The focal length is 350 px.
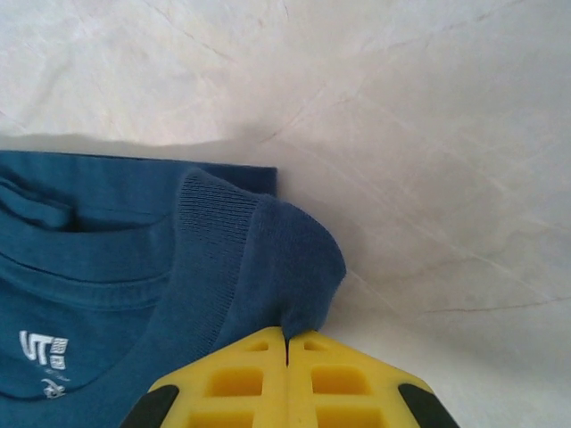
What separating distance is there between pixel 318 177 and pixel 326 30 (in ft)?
0.14

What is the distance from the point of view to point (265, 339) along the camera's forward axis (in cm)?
8.3

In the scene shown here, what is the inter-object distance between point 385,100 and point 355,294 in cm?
5.8

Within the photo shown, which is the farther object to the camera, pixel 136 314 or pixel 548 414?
pixel 136 314

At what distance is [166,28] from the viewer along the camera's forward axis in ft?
0.42

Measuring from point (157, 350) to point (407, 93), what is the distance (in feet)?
0.38

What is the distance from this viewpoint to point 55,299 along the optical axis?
14.4cm

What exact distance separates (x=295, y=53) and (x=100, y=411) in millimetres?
151

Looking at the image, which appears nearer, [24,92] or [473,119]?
[473,119]

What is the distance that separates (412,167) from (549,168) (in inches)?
1.26

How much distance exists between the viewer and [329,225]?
108 millimetres

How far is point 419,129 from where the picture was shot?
9.7 cm

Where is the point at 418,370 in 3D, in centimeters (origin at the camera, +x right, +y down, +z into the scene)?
(3.9, 4.5, 10.0)

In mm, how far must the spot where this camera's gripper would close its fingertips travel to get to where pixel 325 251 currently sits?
27

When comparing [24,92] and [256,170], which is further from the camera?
[24,92]

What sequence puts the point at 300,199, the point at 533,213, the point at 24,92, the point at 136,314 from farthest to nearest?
the point at 24,92
the point at 136,314
the point at 300,199
the point at 533,213

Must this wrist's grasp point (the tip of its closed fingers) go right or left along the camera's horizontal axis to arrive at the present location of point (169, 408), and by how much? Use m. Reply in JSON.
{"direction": "left", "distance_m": 0.020}

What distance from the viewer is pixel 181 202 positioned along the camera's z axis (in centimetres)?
11.2

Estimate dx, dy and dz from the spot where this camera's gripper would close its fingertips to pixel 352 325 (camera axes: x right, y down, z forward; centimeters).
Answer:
(2.0, -0.1, 1.4)

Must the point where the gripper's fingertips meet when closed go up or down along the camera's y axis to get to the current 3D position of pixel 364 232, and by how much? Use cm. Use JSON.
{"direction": "up", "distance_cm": 3.0}

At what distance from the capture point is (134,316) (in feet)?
0.43

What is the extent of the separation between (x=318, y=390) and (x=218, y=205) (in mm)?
58

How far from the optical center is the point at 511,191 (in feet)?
0.29

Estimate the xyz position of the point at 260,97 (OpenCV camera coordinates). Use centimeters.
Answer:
(-0.7, -3.8, 11.4)

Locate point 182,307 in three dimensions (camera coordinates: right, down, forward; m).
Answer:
(-0.032, 0.030, 0.114)

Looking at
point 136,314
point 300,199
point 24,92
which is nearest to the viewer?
point 300,199

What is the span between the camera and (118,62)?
0.14m
